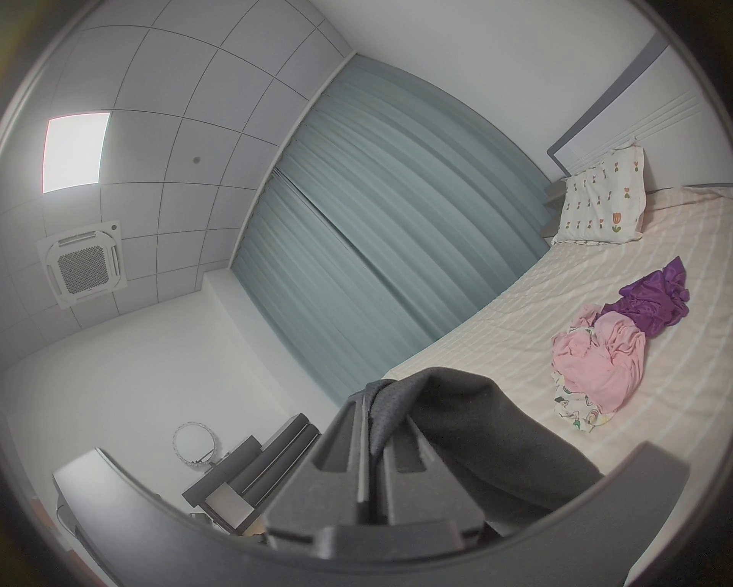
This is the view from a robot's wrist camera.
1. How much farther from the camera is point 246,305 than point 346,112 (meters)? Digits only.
1.13
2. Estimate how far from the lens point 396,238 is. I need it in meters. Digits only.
1.66
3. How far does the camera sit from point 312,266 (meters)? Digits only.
2.10
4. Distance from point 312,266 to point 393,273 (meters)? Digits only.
0.91
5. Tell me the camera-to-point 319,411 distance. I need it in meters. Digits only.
2.33
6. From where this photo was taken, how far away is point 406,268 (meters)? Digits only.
1.69
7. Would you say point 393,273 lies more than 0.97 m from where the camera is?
Yes
